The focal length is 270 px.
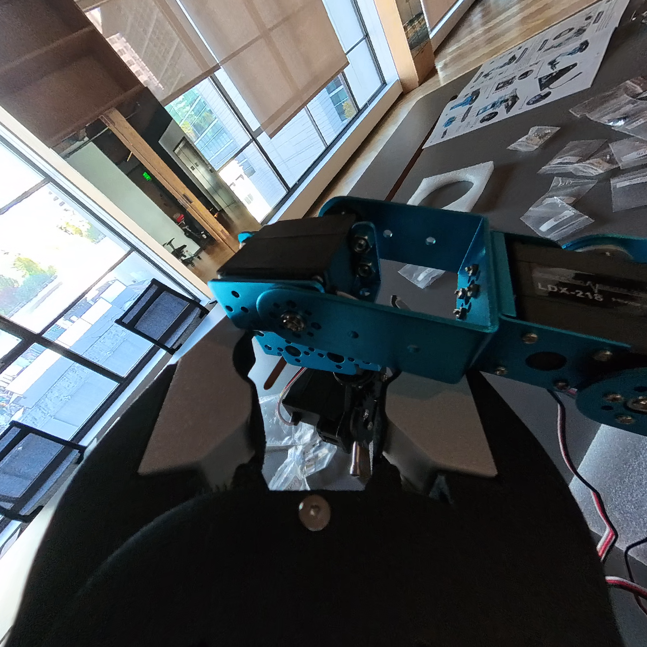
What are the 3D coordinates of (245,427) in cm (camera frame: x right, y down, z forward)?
(-2.0, 2.7, 7.0)

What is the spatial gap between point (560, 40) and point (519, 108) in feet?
0.843

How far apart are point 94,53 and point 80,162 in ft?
2.919

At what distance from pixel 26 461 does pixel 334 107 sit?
5.639 meters

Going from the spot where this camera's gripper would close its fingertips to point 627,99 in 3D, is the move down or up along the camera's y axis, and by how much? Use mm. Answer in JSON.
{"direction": "up", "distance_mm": 280}

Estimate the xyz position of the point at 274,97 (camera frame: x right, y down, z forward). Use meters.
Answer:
(-0.661, -3.046, 3.660)

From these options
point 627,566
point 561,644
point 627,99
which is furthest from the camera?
point 627,99

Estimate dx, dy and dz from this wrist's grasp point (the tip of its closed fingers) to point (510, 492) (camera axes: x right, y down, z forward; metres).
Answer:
(0.039, 0.050, -0.096)

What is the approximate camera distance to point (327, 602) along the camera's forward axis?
4.0cm

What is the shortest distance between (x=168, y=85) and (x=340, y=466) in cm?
406.3

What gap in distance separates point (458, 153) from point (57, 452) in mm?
2555

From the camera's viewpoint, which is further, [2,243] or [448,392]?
[2,243]

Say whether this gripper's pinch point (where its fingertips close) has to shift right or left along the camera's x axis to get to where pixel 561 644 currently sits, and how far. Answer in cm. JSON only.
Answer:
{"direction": "right", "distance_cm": 3.3}

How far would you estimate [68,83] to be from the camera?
2170mm

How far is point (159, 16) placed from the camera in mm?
2737

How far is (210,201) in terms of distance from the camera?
3.018 metres

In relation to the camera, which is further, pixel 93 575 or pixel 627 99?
pixel 627 99

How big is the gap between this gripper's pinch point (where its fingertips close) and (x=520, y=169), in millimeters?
427

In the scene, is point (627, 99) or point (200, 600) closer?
point (200, 600)

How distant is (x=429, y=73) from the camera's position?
15.835 feet

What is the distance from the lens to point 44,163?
7.230 feet

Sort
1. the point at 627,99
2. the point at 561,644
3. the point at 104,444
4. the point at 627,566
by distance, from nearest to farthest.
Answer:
the point at 561,644 → the point at 104,444 → the point at 627,566 → the point at 627,99

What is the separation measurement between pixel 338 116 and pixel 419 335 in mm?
5720

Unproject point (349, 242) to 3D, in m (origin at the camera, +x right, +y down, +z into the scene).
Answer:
(0.009, -0.027, 0.092)

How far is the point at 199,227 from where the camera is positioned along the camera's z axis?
9.874ft

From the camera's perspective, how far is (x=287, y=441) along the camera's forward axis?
312 millimetres

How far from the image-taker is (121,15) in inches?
100.29
